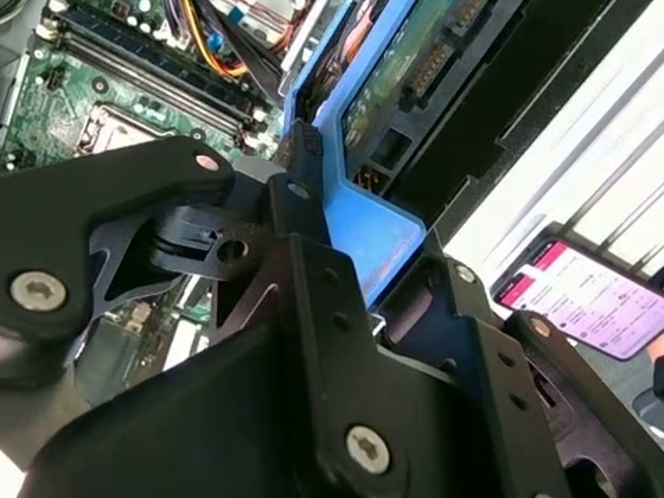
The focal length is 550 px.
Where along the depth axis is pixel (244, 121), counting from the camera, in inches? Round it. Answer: 15 inches
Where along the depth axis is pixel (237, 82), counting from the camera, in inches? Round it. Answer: 14 inches
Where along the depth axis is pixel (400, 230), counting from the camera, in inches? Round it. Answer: 5 inches
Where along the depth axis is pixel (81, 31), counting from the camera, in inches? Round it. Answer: 13 inches
